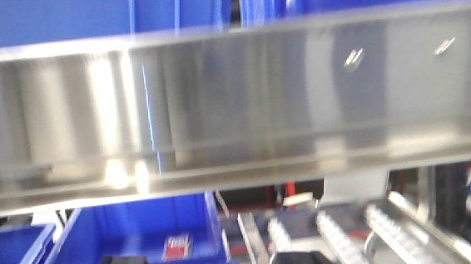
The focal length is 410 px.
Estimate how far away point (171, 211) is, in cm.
116.4
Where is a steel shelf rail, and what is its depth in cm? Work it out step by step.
Position in the image: (205, 109)
Endpoints: (195, 35), (213, 188)
Size in the image = √((213 − 195)² + (188 − 35)²) = 154 px
Physical size ≈ 10.1 cm
Distance = focal length × physical size / size in the image = 410 × 10.1 / 154 = 26.9 cm
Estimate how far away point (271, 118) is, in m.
0.26
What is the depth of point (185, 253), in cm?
103.0
